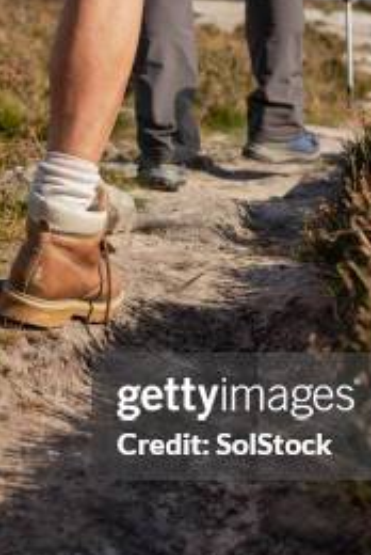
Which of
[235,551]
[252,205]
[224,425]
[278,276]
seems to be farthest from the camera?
[252,205]

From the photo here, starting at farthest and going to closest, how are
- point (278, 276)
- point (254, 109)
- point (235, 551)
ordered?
point (254, 109) > point (278, 276) > point (235, 551)

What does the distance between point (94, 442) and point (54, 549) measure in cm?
55

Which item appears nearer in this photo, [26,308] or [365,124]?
[26,308]

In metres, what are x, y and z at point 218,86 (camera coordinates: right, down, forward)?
(0.26, -1.51, 9.48)

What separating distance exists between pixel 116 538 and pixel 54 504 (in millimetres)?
197

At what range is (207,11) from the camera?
62.1 feet

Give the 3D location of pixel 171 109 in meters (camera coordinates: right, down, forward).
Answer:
(-0.07, -0.82, 5.85)

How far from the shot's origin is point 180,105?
6120mm

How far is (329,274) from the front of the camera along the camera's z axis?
3626 millimetres

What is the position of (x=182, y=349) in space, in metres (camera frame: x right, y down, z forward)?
(-0.01, 0.21, 3.60)

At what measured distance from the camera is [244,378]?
133 inches

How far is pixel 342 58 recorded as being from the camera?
14234 mm

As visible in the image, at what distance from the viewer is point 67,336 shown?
3475 millimetres

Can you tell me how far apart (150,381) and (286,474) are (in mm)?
621

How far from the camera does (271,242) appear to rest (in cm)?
479

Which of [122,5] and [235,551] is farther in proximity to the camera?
[122,5]

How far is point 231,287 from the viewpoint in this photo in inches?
160

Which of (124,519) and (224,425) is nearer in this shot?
(124,519)

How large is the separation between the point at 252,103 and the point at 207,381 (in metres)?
3.33

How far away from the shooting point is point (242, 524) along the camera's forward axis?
2.69m

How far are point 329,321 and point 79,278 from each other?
718mm

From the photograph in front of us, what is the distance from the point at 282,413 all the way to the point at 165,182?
2.71 m
